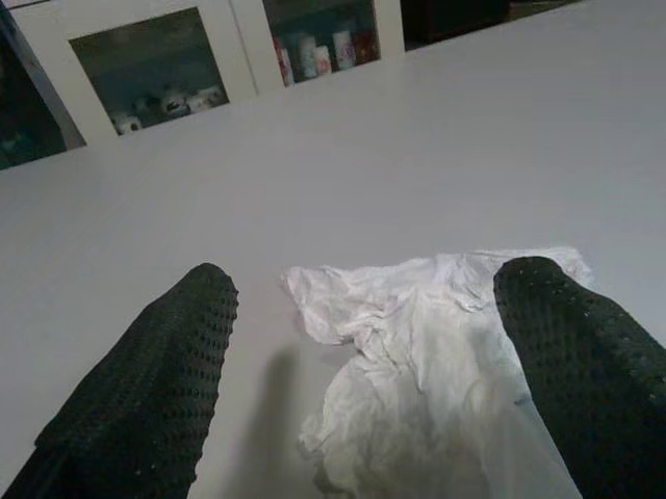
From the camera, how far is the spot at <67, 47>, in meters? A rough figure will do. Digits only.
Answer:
0.73
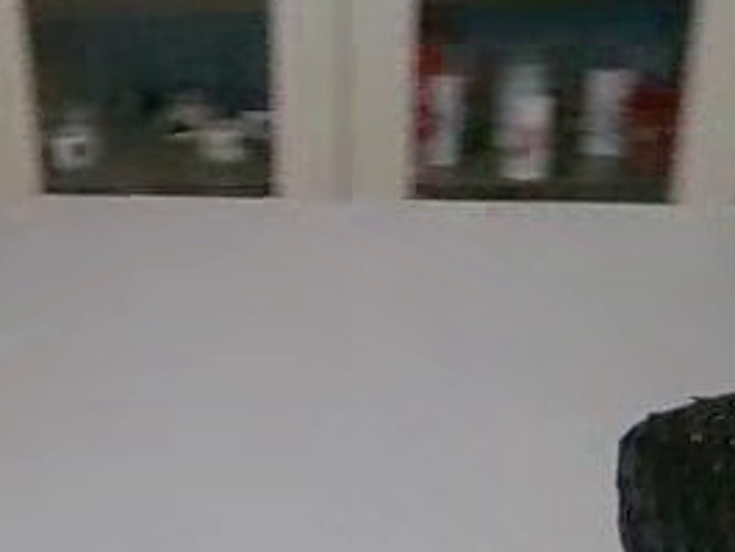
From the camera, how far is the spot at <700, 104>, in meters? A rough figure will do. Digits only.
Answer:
0.98
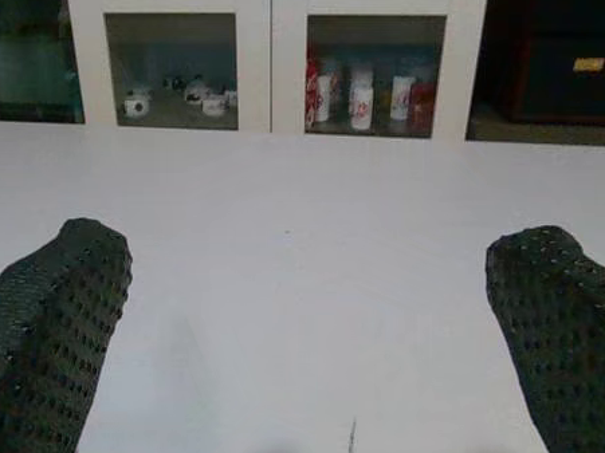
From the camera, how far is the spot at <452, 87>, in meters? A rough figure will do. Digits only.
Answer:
0.92
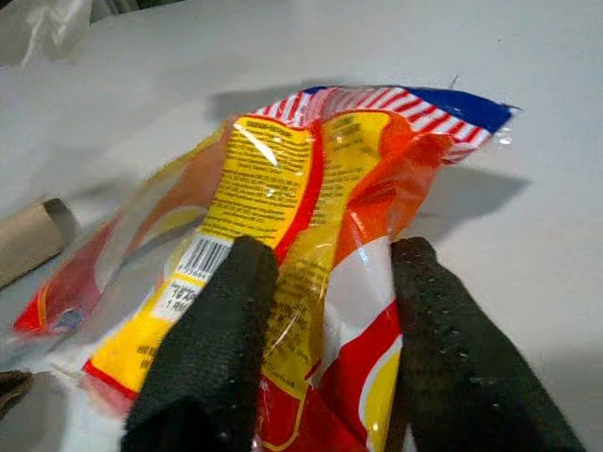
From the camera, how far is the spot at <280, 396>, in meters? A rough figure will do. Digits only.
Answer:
0.09
